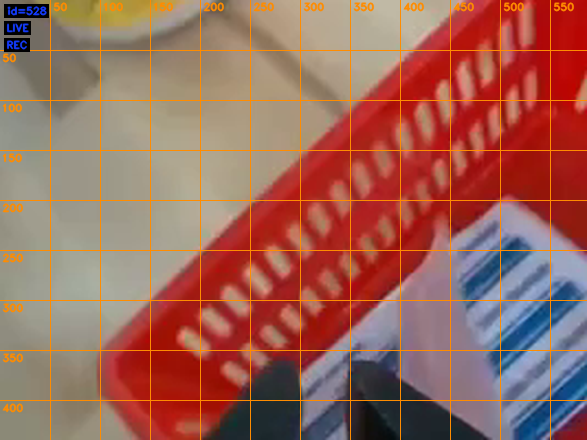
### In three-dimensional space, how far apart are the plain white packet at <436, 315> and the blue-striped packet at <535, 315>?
Approximately 2.5 cm.

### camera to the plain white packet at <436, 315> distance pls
Somewhere near 19.2 cm.

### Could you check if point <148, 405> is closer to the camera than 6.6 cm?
no

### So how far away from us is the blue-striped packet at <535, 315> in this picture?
Around 18.5 cm.

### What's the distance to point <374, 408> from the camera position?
I'd estimate 9.3 cm.

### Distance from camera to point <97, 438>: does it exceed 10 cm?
yes

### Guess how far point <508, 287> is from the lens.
Approximately 19.0 cm.

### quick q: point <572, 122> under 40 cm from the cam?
yes

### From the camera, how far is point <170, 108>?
It's roughly 24.7 cm from the lens.

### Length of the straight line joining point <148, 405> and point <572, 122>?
That's roughly 13.9 cm.

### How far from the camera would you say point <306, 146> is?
Estimated at 22.8 cm.

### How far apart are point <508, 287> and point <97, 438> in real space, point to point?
I get 12.4 cm.

